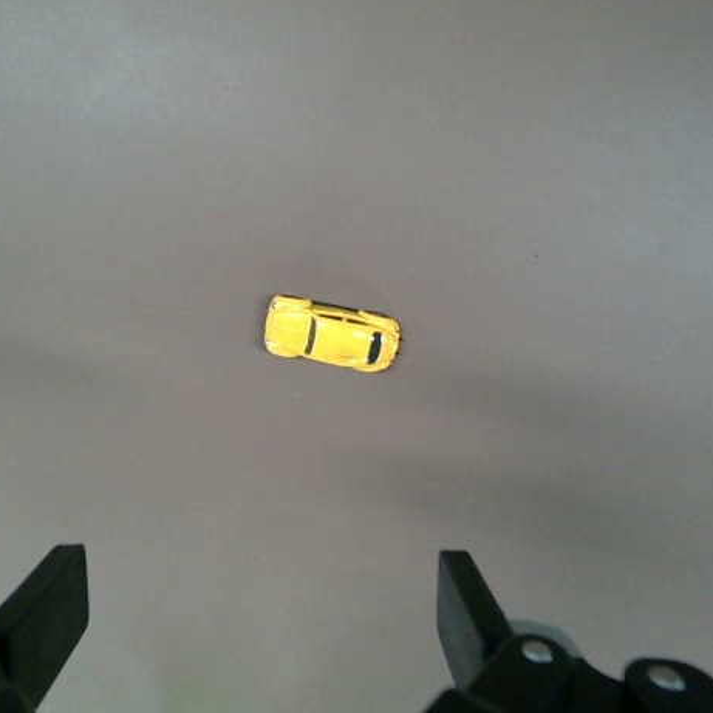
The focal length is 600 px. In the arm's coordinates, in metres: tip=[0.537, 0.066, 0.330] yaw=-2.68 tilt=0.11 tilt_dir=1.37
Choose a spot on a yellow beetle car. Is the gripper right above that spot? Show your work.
Yellow beetle car: at (336, 334)
Going straight down, the gripper lands at: (315, 343)
Offset right in the picture ≈ 0.017 m
Offset up in the picture ≈ 0.006 m
Picture right, in the arm's axes = (cos(yaw), sin(yaw)) = (cos(-2.68), sin(-2.68)) = (-0.895, -0.445)
Picture up, in the arm's axes = (-sin(yaw), cos(yaw)) = (0.445, -0.895)
Move = offset right × picture right + offset up × picture up = 0.017 × (-0.895, -0.445) + 0.006 × (0.445, -0.895) = (-0.013, -0.013) m
Goal = tip + move = (0.537, 0.066) + (-0.013, -0.013) = (0.524, 0.053) m
Distance to move = √((-0.013)² + (-0.013)²) = 0.018 m
Lined up (within 0.02 m)? 0.018 < 0.02, so yes
